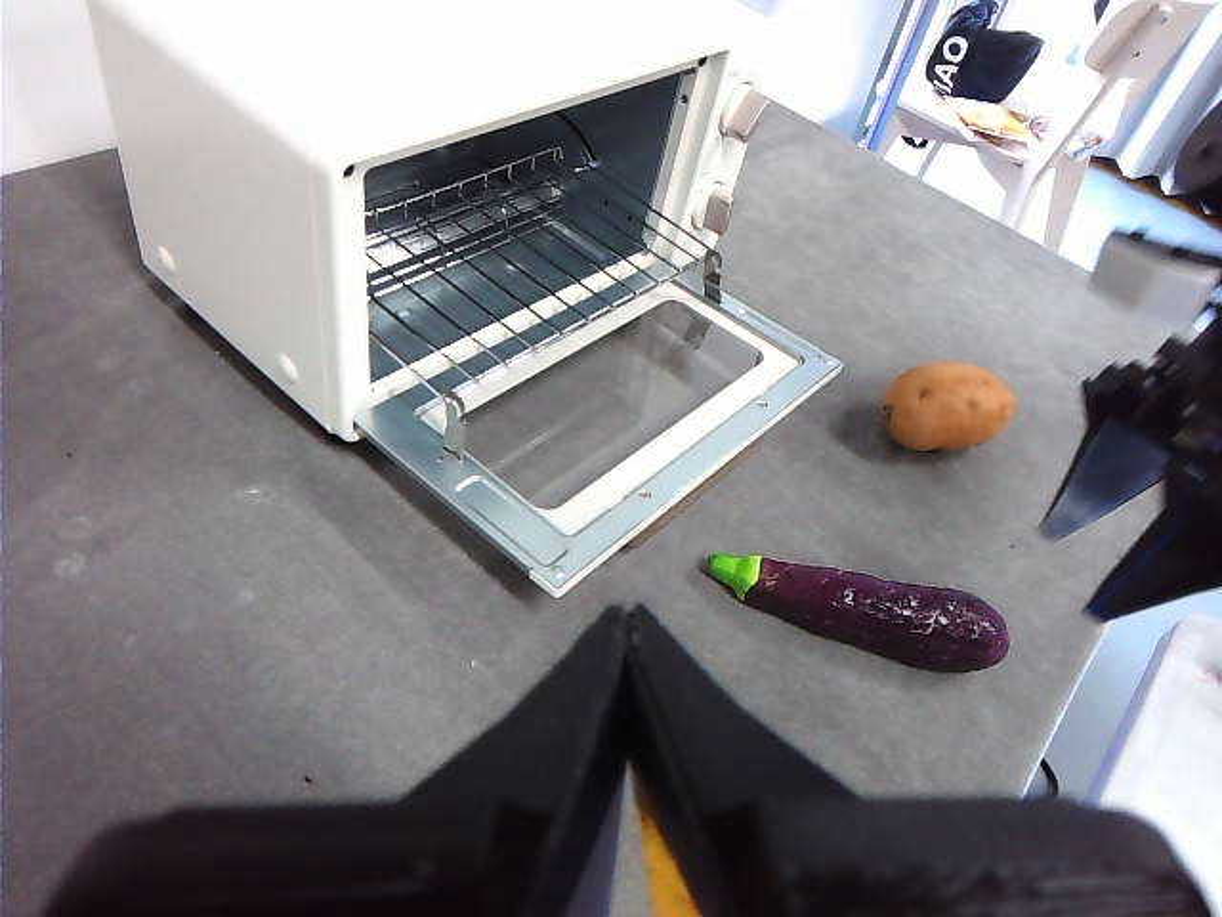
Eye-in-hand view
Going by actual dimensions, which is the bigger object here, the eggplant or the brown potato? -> the eggplant
